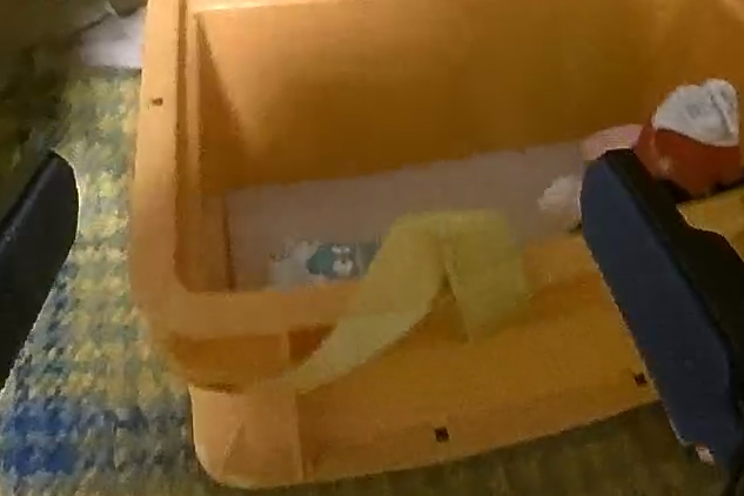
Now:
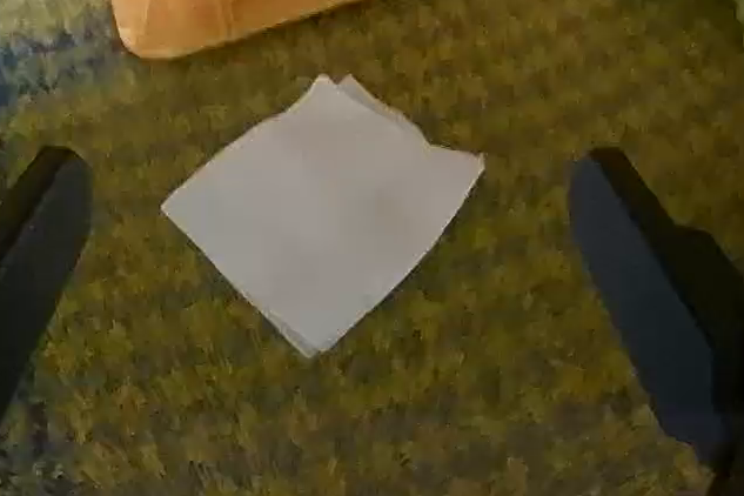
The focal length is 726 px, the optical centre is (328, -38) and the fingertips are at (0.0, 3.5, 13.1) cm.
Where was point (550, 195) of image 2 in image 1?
out of view
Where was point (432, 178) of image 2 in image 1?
out of view
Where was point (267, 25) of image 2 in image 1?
[344, 475]
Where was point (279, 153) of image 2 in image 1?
out of view
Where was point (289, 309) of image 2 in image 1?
out of view
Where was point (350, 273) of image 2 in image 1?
out of view
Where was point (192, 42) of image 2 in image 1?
[267, 479]
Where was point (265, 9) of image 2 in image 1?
[345, 462]
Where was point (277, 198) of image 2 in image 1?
out of view
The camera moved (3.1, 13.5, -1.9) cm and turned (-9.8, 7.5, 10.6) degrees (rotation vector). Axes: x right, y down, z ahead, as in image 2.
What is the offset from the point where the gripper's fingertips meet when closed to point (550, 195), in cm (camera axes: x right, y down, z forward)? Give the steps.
Match in image 1: out of view, so can't triangulate
Estimated depth ≈ 23.0 cm
Right of the camera ≈ 7.6 cm
Down from the camera ≈ 7.9 cm
Offset = (right, down, depth) - fingertips = (7.6, 7.9, 23.0) - (0.0, 3.5, 13.1) = (7.6, 4.4, 9.9) cm
If I closed now, would that point be between the fingertips? no
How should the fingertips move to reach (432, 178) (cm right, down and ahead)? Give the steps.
Match in image 1: out of view, so can't triangulate
Estimated depth ≈ 22.2 cm
Right of the camera ≈ 3.3 cm
Down from the camera ≈ 6.9 cm
Offset = (right, down, depth) - fingertips = (3.3, 6.9, 22.2) - (0.0, 3.5, 13.1) = (3.3, 3.4, 9.1) cm
If I closed now, would that point be between the fingertips? no
